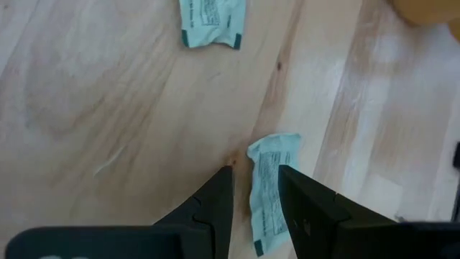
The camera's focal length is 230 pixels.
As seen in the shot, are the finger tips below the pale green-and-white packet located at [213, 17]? Yes.
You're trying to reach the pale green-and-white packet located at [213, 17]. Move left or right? Hmm, left.
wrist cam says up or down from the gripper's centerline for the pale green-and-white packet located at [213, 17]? That's a move up.
